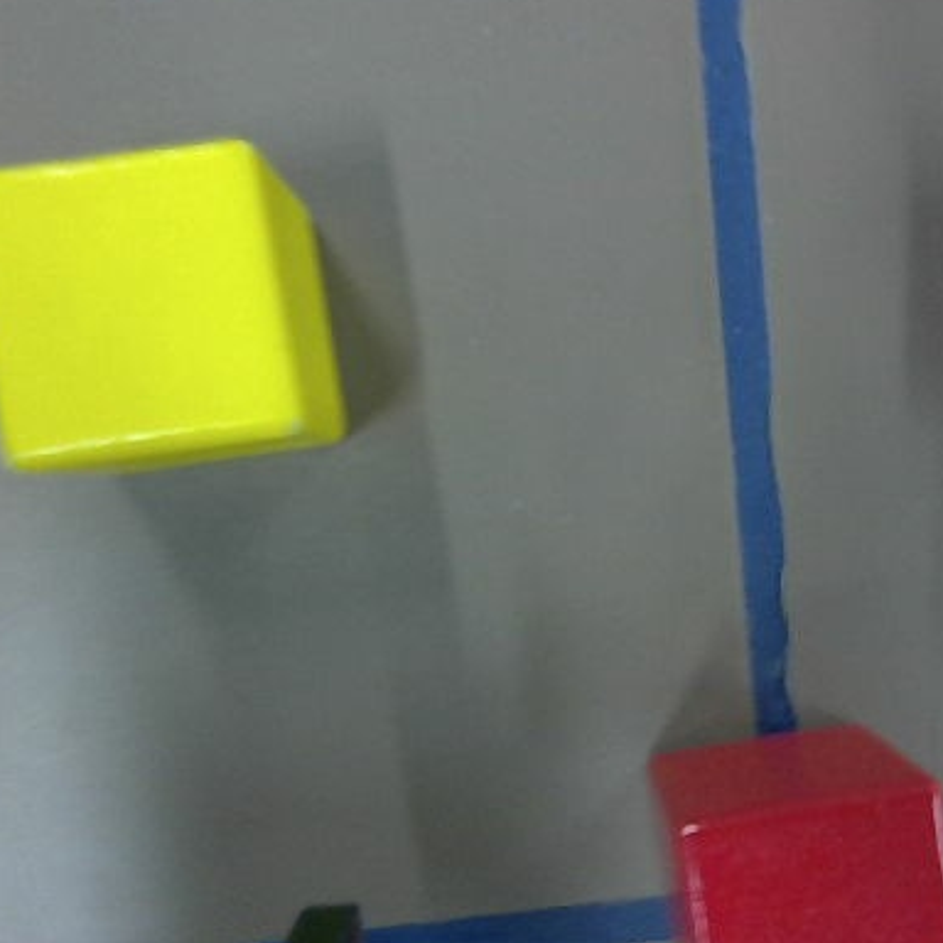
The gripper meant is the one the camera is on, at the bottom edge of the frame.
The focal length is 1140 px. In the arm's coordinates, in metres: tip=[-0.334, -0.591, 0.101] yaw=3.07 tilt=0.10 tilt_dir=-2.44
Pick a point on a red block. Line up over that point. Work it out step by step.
Red block: pixel (811, 838)
Going straight down, the gripper lands at: (664, 824)
Error right in the image ≈ 0.025 m
Error up in the image ≈ -0.001 m
Image right, in the arm's axes = (cos(yaw), sin(yaw)) = (cos(3.07), sin(3.07)) = (-0.997, 0.072)
Image up, in the arm's axes = (-sin(yaw), cos(yaw)) = (-0.072, -0.997)
Move = error right × image right + error up × image up = 0.025 × (-0.997, 0.072) + (-0.001) × (-0.072, -0.997) = (-0.025, 0.003) m
Target = tip + move = (-0.334, -0.591) + (-0.025, 0.003) = (-0.359, -0.588) m
Length of the move = √((-0.025)² + 0.003²) = 0.025 m
Lined up to begin with (within 0.02 m)? 0.025 ≥ 0.02, so no
